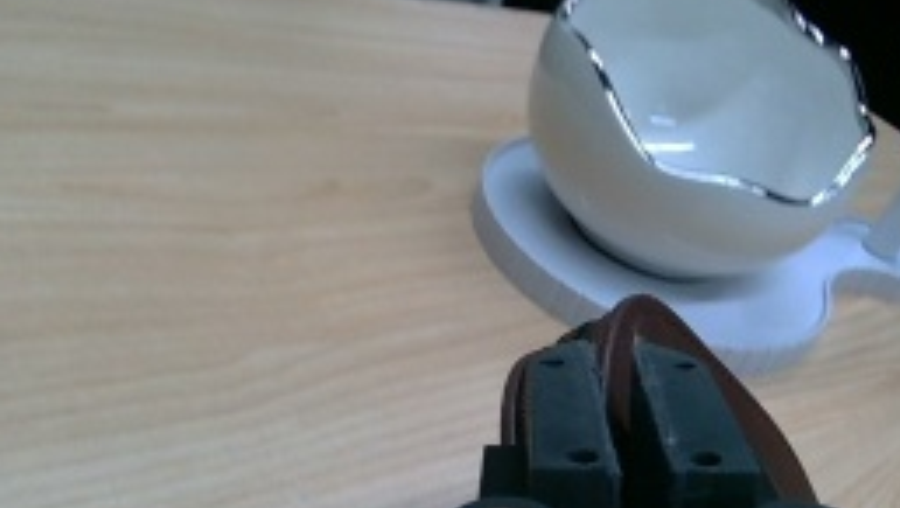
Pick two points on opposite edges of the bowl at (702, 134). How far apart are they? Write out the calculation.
True size ≈ 12.4 cm
Edges: (541, 46), (845, 198)
Apparent size = √((845 - 541)² + (198 - 46)²) = 340 px
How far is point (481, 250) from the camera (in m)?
0.32
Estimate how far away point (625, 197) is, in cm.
27.5
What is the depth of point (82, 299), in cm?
22.6
